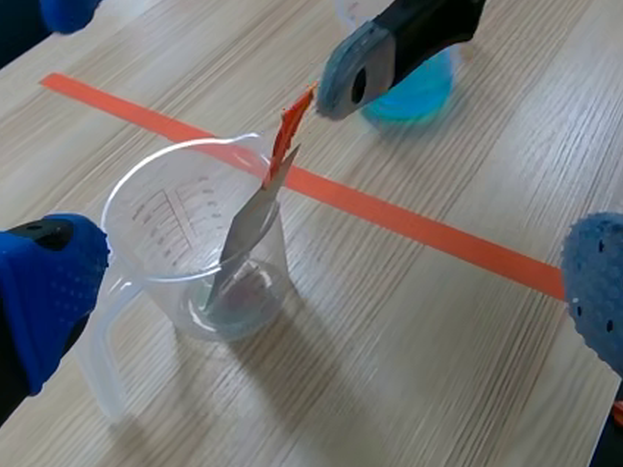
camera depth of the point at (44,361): 0.094 m
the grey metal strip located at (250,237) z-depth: 0.269 m
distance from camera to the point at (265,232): 0.279 m
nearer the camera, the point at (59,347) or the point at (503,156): the point at (59,347)
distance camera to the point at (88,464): 0.304 m
